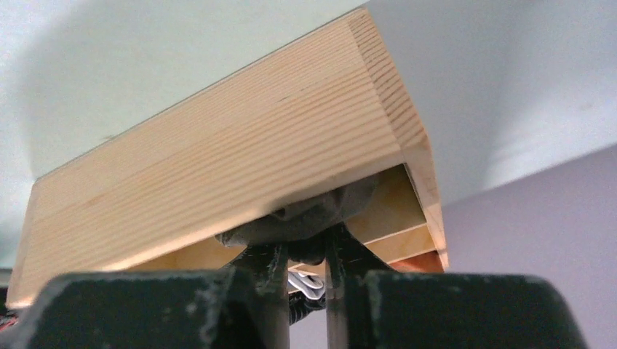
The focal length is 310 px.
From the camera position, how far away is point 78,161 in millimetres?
126

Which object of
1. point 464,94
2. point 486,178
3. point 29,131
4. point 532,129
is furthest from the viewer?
point 486,178

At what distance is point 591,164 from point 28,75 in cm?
44.5

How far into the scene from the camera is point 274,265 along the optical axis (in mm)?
77

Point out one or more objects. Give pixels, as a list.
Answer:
- wood box [218,167]
- underwear [309,218]

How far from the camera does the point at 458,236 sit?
14.48 inches

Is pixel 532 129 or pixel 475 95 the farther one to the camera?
pixel 532 129

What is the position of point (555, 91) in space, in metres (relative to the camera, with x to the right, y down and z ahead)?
(0.118, -0.041, 0.149)

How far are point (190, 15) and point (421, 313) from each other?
85 mm

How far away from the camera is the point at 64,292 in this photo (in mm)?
32

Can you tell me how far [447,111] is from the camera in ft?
0.483

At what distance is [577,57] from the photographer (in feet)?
0.422

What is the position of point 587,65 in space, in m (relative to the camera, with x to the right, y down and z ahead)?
(0.120, -0.048, 0.134)

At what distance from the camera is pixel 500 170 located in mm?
240

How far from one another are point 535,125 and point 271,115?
0.165 m

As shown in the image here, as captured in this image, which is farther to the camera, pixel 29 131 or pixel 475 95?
pixel 475 95

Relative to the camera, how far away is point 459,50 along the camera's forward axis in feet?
0.365

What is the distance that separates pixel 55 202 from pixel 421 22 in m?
0.151
